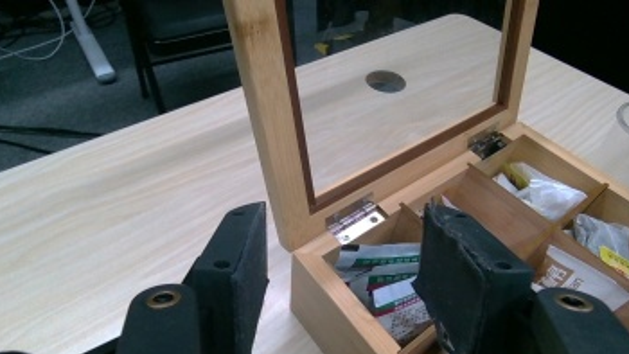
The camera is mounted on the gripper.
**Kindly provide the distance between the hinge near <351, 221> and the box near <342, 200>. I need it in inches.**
0.6 inches

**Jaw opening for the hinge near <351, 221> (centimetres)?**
1.8 centimetres

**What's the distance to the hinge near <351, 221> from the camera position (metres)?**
0.242 metres

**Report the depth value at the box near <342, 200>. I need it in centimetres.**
23.6 centimetres

